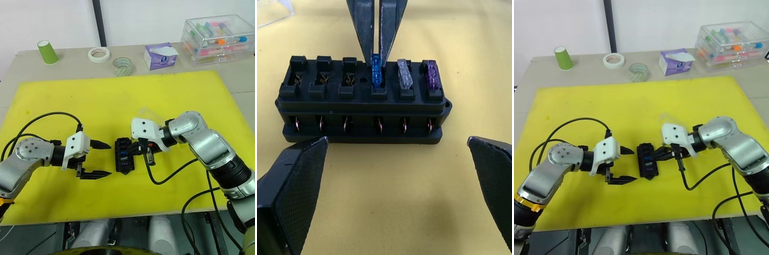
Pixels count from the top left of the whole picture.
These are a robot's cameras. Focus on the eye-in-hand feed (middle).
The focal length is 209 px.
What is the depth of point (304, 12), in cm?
20.0
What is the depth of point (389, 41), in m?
0.11
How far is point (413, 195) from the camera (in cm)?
10.8
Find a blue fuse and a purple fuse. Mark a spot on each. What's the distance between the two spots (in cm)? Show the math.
Blue fuse: pixel (376, 71), depth ≈ 11.0 cm
Purple fuse: pixel (432, 75), depth ≈ 11.2 cm
Offset across the image ≈ 3.0 cm
Depth offset = 11.2 − 11.0 = 0.2 cm
Distance = √(offset across the image² + depth offset²) = √(3.0² + 0.2²) = 3.0 cm
